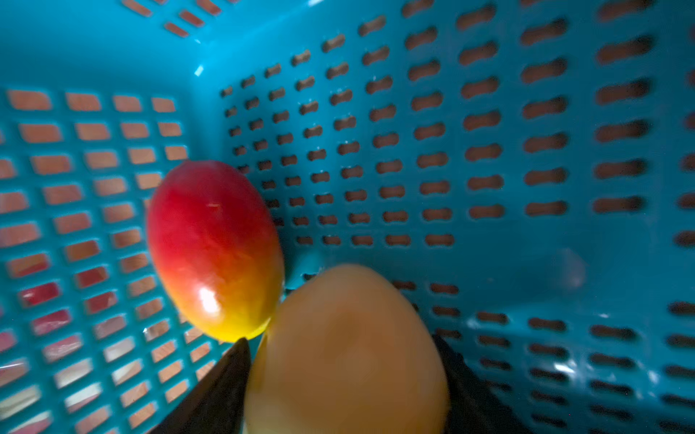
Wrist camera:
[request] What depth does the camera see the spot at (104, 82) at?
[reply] About 100 millimeters
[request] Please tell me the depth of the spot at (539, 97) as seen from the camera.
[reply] About 67 millimeters
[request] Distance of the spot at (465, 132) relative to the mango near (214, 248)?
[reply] About 93 millimeters
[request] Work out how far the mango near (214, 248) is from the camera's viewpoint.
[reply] About 88 millimeters
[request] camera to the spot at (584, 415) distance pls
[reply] About 79 millimeters
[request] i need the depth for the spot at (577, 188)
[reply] About 68 millimeters
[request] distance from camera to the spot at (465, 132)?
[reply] About 77 millimeters
